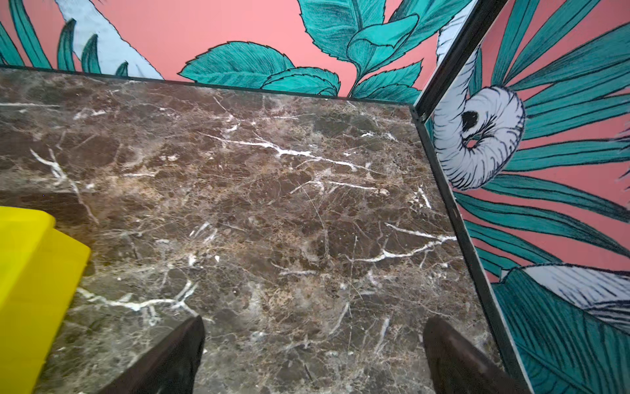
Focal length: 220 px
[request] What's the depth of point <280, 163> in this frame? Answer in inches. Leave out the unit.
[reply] 14.6
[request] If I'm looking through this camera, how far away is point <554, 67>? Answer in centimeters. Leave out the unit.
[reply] 29.2
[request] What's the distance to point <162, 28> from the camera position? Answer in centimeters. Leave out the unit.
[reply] 37.7
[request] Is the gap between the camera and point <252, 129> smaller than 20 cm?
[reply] nope
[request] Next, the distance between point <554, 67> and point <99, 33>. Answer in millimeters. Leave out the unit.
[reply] 699
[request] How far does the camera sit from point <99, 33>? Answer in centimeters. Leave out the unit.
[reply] 37.9
